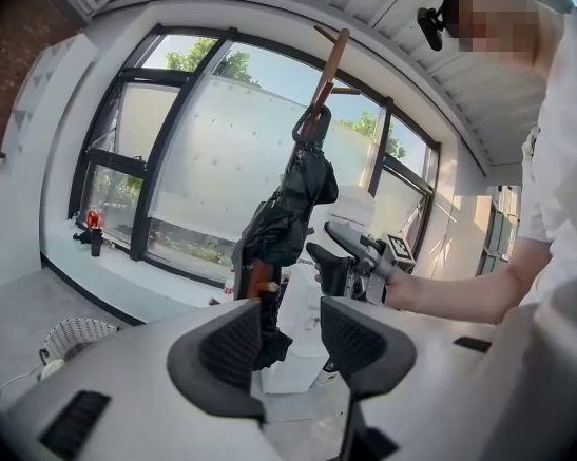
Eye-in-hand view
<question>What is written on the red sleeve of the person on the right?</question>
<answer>The person's sleeve is white, not red, and no writing can be made out on it.</answer>
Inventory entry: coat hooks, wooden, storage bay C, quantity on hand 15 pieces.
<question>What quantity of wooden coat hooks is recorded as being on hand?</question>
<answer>15 pieces</answer>
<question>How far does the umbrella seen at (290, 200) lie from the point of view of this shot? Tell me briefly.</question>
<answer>The umbrella seen at (290, 200) has a depth from the camera of 25.1 centimeters.</answer>
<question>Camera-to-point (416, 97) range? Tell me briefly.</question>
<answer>Measured from the camera, point (416, 97) is 96.5 centimeters away.</answer>
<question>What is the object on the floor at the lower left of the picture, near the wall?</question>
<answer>A white basket</answer>
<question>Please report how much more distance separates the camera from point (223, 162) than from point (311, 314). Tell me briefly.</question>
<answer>Point (223, 162) is farther from the camera than point (311, 314) by 37.8 centimeters.</answer>
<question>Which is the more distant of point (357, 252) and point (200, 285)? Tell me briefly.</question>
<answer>Of point (357, 252) and point (200, 285), the camera is farther from point (200, 285).</answer>
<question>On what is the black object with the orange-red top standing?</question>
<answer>On the white windowsill</answer>
